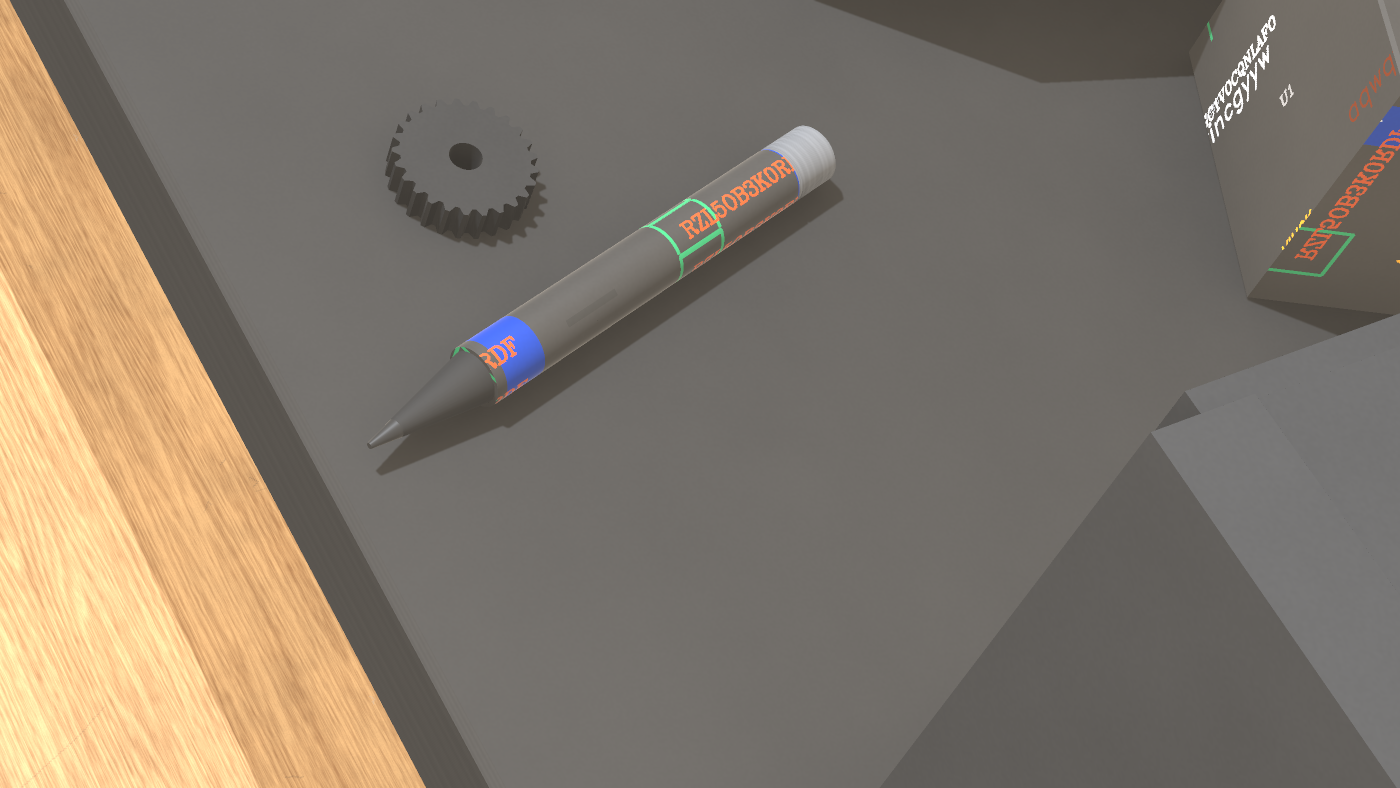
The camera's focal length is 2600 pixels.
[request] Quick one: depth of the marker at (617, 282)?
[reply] about 512mm
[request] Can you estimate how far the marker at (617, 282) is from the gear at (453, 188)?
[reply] about 39mm
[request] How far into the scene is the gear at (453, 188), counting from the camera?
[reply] about 520mm
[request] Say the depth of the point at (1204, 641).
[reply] about 297mm
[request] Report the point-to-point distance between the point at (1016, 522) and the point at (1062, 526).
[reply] about 10mm
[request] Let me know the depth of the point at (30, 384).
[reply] about 1275mm
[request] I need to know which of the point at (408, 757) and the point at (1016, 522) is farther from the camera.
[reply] the point at (408, 757)
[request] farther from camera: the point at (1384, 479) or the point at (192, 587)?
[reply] the point at (192, 587)
